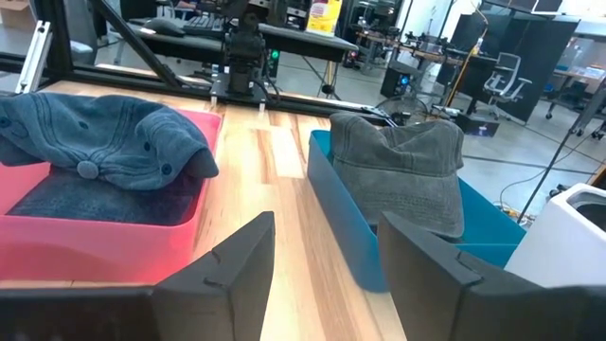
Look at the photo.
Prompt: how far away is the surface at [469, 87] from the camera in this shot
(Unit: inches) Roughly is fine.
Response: 158 inches.

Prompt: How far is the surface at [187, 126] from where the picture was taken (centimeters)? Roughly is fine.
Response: The surface at [187, 126] sits about 30 centimeters away.

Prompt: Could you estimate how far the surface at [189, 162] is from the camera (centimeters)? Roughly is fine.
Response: It's about 29 centimeters away.

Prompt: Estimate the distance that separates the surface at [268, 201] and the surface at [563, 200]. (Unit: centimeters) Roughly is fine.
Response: Just about 29 centimeters.

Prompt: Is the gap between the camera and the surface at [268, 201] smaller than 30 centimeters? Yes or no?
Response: no

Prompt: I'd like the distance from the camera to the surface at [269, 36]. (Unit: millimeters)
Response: Approximately 1065 millimeters.

